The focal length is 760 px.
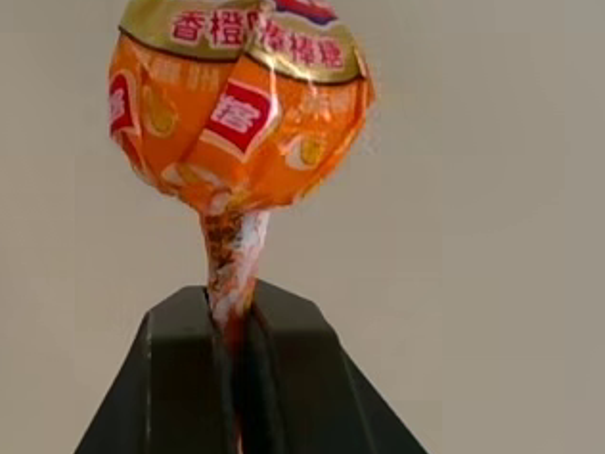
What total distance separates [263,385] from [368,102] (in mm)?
37

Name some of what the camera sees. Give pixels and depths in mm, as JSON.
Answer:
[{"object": "orange lollipop", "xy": [238, 92], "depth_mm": 83}]

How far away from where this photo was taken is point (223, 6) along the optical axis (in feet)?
0.286

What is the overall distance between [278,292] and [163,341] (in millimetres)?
19

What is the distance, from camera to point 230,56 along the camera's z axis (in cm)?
8.4

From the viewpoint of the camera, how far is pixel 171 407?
69 mm

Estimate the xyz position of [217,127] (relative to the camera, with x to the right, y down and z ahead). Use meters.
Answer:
(-0.010, -0.011, 0.083)

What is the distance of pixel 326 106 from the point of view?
8.7 centimetres

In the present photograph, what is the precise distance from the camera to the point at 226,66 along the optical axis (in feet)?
0.274

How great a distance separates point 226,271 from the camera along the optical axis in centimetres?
8.9

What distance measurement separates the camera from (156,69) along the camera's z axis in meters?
0.085

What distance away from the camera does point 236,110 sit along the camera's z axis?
0.273 ft

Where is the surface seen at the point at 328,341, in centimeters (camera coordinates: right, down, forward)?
(0.3, 1.3, 8.3)
